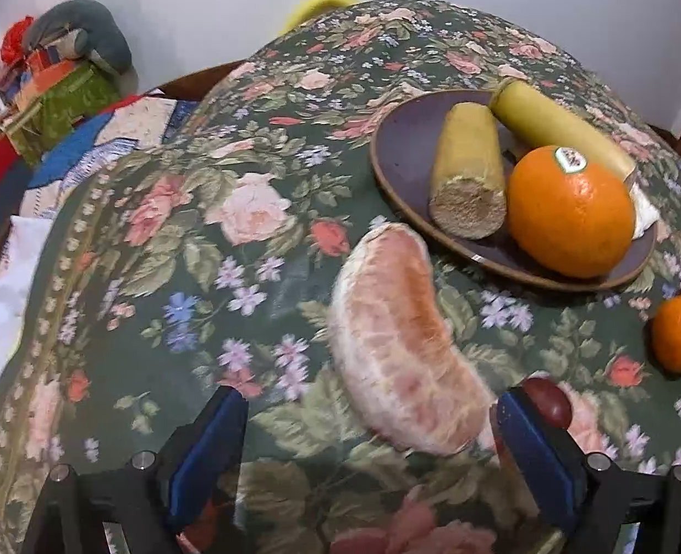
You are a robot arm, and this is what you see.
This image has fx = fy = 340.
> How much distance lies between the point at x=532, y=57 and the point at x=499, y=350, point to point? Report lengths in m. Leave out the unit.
0.485
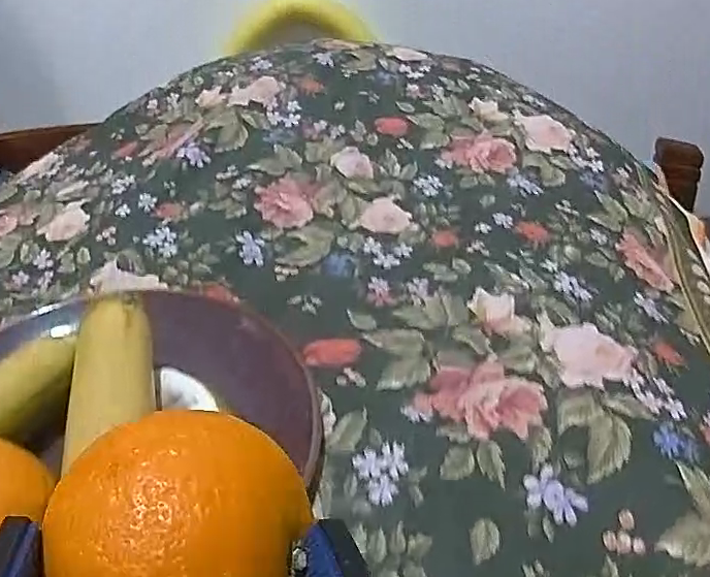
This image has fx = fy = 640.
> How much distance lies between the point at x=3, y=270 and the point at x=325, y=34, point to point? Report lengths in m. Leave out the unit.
1.126
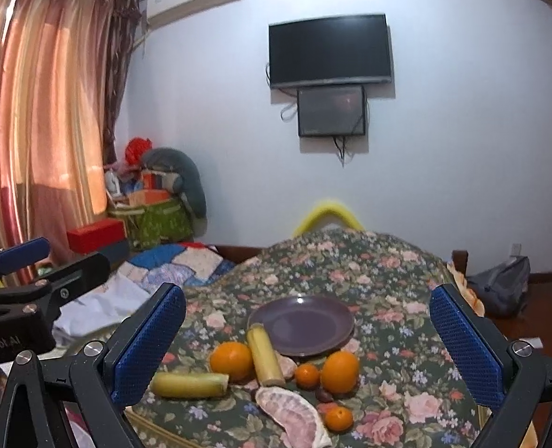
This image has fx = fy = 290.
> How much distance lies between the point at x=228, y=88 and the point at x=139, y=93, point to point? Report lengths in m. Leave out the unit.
0.878
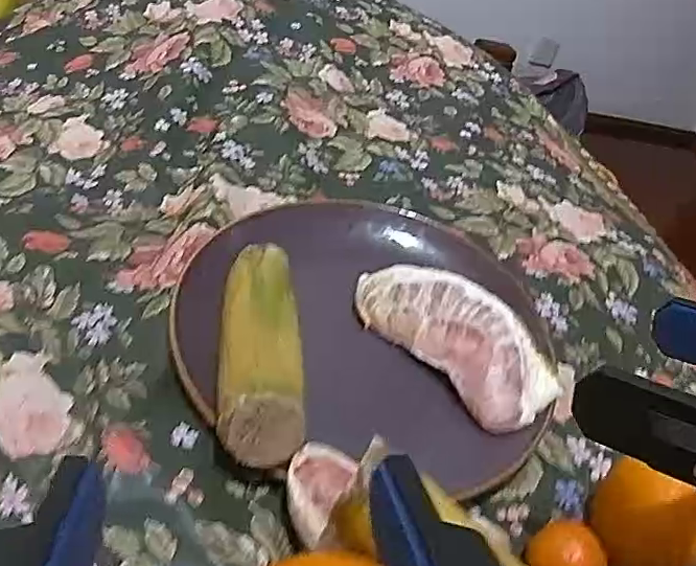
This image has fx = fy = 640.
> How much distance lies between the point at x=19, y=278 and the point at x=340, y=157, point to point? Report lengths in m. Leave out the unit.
0.263
